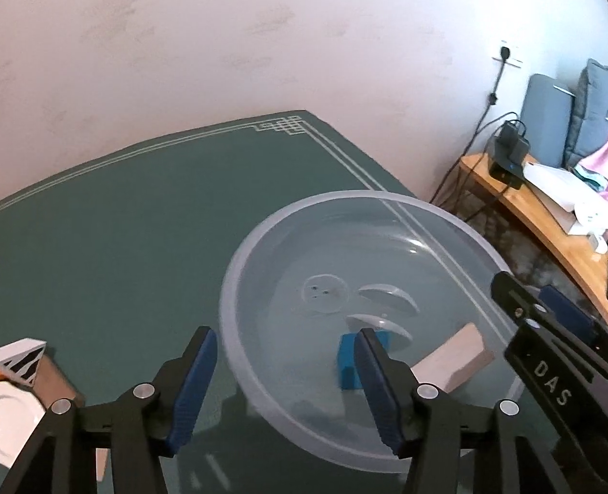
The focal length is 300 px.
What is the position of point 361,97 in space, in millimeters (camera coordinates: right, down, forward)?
(118, -298, 533)

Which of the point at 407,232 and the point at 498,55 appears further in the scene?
the point at 498,55

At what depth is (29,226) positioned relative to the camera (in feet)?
0.890

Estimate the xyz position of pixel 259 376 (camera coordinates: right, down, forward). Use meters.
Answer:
(-0.023, 0.071, 0.149)

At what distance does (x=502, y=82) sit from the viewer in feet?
1.999

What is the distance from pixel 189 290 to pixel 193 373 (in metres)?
0.152

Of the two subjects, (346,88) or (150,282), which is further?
(346,88)

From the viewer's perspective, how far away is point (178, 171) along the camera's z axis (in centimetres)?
34.9

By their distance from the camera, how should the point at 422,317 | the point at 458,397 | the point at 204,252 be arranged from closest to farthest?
the point at 458,397 < the point at 422,317 < the point at 204,252

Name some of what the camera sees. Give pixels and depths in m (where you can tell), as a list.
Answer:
- clear round plastic basin (234,266)
- blue block (348,370)
- white disc (6,421)
- green table (89,227): 0.271 m
- pale wooden block (451,358): 0.162 m

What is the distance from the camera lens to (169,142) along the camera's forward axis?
0.410 m

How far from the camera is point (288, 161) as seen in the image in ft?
1.212

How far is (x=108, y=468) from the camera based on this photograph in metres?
0.117

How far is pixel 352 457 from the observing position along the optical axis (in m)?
0.116

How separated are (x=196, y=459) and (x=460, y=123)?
0.845 metres

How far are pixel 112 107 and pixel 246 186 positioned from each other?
29.9cm

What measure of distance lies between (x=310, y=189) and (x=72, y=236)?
28.1cm

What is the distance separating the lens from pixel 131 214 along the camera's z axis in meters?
0.288
